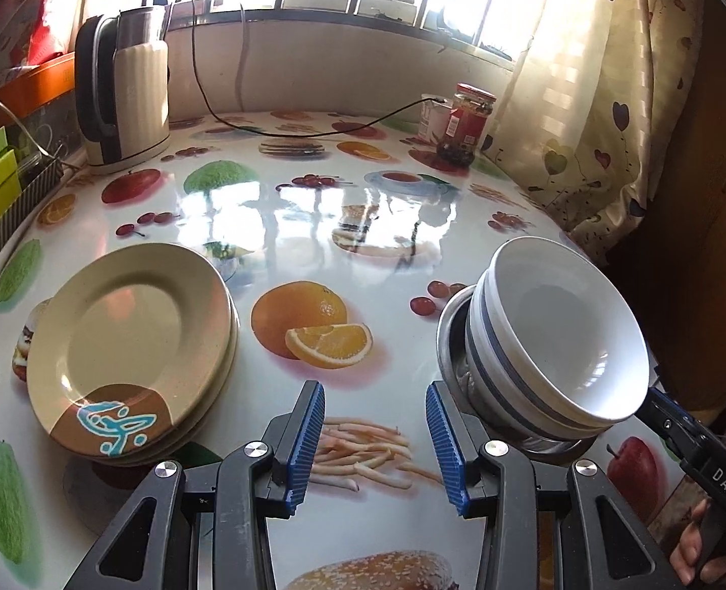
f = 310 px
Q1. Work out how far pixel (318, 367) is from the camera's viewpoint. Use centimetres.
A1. around 18.0 centimetres

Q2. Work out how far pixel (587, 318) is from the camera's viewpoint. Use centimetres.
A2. around 15.2 centimetres

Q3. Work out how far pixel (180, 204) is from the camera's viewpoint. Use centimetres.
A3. around 26.7 centimetres

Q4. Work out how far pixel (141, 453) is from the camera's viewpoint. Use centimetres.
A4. around 10.1 centimetres

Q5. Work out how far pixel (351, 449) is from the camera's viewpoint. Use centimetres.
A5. around 15.0 centimetres

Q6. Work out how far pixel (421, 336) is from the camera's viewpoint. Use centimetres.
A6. around 21.0 centimetres

